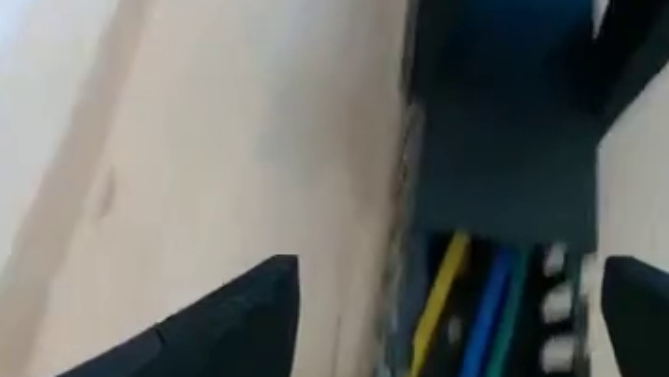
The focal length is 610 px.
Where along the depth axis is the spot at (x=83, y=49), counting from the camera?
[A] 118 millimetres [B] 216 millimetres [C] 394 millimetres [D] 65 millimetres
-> [B]
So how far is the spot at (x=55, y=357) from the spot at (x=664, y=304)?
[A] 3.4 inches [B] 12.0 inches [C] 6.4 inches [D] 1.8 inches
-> [C]
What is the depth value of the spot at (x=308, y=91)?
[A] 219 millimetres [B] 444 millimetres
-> [A]
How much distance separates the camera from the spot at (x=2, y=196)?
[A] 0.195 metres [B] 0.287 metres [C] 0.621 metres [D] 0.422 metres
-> [A]
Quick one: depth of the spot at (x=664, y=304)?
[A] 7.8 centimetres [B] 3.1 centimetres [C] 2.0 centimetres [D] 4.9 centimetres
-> [A]
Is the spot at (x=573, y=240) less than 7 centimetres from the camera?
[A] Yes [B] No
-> [B]
